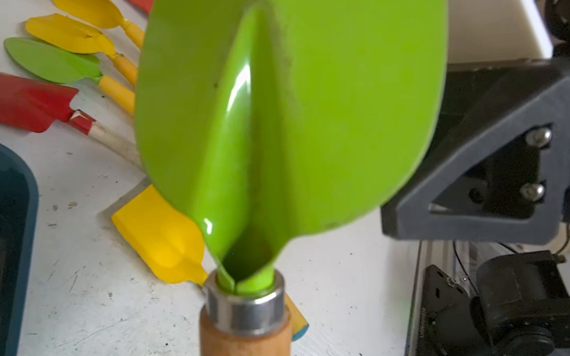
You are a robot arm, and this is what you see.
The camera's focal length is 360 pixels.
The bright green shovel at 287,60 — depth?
0.062 m
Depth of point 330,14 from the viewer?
0.062 m
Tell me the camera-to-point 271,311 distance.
0.074 m
